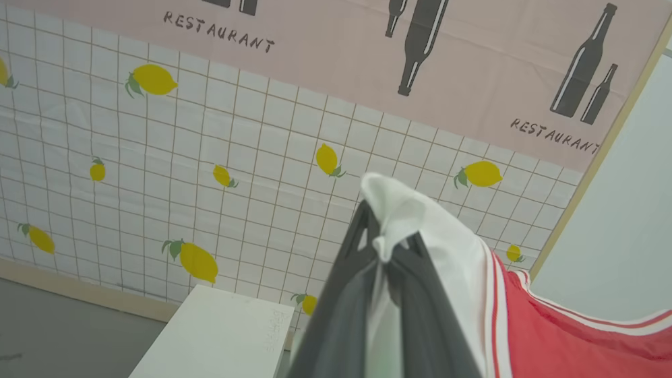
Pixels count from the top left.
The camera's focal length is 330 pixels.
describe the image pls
A dark gripper holds up a red and white piece of fabric in front of a printed backdrop with lemons, bottles and the word RESTAURANT.

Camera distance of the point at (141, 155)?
629 millimeters

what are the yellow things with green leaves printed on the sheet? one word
Lemons

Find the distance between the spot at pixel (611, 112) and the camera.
517 millimeters

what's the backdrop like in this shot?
It's a white grid-patterned sheet with printed fruit and a pink band along the top.

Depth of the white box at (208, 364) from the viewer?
594 millimeters

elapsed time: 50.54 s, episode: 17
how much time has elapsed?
50.54 s

